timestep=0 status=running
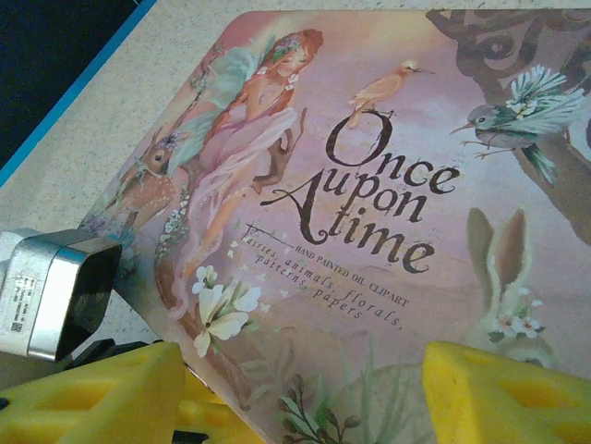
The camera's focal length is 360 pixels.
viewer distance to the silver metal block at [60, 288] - 13 cm
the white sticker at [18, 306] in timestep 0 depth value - 13 cm
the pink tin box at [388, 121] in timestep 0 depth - 14 cm
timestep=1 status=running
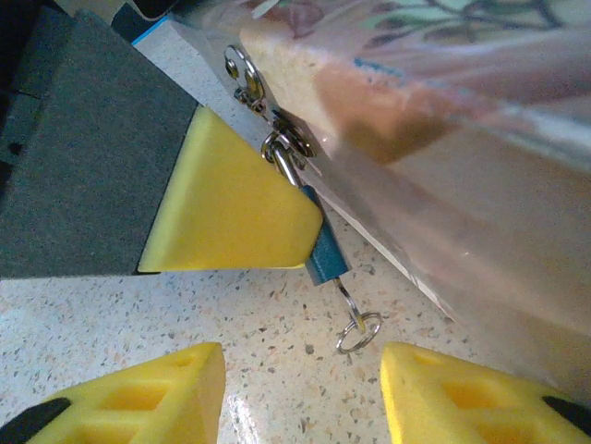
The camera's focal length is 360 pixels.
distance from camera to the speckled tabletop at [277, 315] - 14 cm
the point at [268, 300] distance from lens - 15 cm
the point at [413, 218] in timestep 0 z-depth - 12 cm
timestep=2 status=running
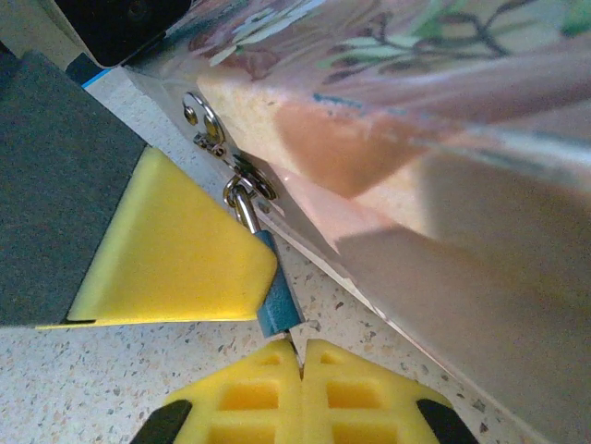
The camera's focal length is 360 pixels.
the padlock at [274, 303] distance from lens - 9 cm
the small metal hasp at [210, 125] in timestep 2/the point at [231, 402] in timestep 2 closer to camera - the point at [231, 402] in timestep 2
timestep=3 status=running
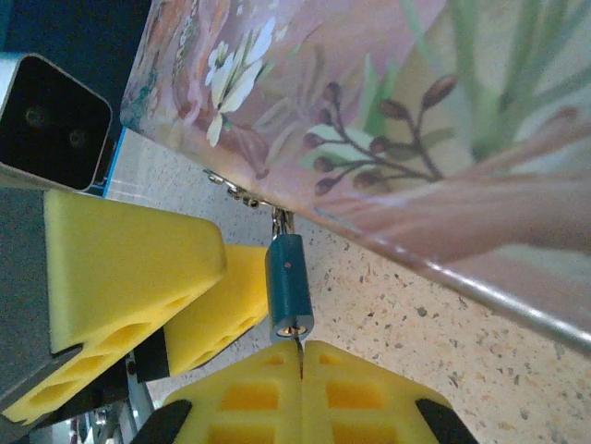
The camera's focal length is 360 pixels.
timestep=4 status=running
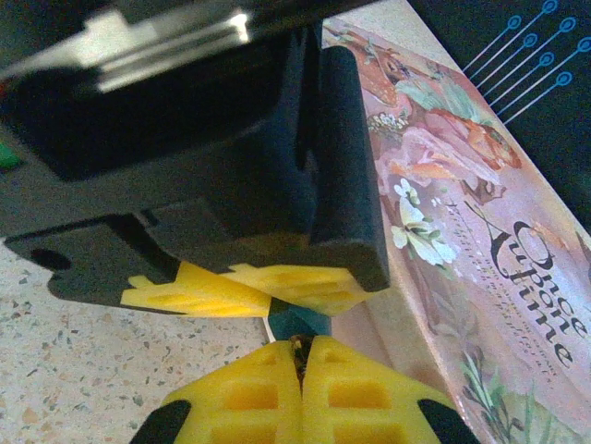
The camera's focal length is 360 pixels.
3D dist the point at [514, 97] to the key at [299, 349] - 59 cm
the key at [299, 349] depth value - 8 cm
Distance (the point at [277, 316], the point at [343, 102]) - 5 cm
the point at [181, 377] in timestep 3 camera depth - 26 cm
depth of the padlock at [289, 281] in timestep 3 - 9 cm
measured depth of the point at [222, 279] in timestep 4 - 7 cm
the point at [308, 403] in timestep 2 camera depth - 6 cm
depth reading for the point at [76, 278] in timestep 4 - 6 cm
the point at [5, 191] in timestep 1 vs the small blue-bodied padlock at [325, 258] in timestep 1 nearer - the point at [5, 191] in timestep 1
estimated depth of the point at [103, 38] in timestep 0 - 59 cm
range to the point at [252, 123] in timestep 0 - 18 cm
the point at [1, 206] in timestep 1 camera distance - 7 cm
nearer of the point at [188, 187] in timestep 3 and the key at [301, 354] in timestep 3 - the key at [301, 354] in timestep 3
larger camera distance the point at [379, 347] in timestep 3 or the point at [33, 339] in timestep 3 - the point at [379, 347] in timestep 3
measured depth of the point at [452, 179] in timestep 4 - 16 cm
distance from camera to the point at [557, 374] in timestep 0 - 7 cm
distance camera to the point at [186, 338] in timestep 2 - 16 cm
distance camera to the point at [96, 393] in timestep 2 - 16 cm
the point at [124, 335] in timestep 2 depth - 18 cm
